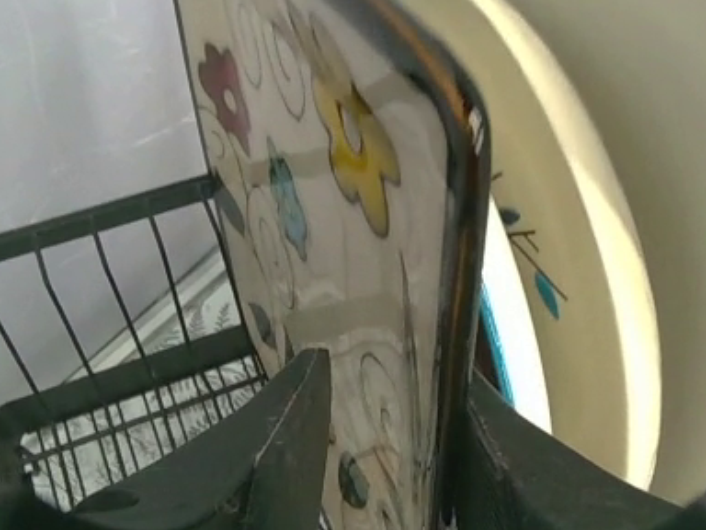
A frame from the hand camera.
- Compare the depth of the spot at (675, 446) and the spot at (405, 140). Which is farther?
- The spot at (675, 446)
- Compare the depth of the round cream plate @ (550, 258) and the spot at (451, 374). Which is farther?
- The round cream plate @ (550, 258)
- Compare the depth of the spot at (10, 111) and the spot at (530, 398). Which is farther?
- The spot at (10, 111)
